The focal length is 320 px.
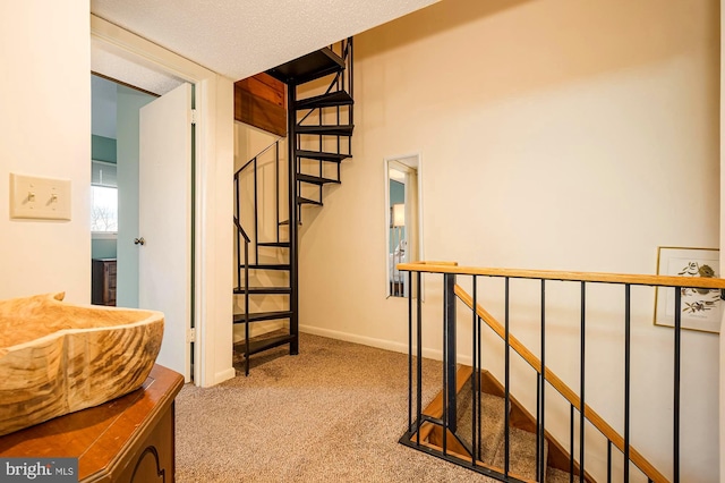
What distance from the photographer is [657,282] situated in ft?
3.96

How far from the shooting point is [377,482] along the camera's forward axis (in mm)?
1391

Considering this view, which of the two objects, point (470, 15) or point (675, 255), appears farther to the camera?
point (470, 15)

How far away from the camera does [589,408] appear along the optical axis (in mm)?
2223

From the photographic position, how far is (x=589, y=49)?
2.27 m

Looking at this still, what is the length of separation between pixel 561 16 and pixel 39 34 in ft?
9.71

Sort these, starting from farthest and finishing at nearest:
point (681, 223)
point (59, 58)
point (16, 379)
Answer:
point (681, 223) → point (59, 58) → point (16, 379)

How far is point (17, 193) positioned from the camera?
0.96 m

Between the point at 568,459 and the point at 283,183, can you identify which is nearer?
the point at 568,459

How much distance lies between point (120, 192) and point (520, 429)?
3913 mm

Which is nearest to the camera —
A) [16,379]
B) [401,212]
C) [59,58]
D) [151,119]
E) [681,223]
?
[16,379]

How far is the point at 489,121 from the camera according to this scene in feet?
8.58

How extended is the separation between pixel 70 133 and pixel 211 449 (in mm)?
1469

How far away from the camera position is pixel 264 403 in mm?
2014

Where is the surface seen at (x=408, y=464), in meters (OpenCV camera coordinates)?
(0.21, 1.03, 1.50)

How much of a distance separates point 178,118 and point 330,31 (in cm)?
119

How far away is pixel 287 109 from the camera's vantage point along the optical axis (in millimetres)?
3125

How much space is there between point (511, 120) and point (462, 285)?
1356mm

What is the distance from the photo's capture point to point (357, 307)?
3.29 meters

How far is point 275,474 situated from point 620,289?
2.34 metres

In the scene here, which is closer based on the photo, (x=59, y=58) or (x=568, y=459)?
(x=59, y=58)

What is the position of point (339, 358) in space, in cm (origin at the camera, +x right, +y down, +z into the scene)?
(-20, 101, 281)

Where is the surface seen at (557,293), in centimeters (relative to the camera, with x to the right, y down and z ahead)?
(144, 38, 239)
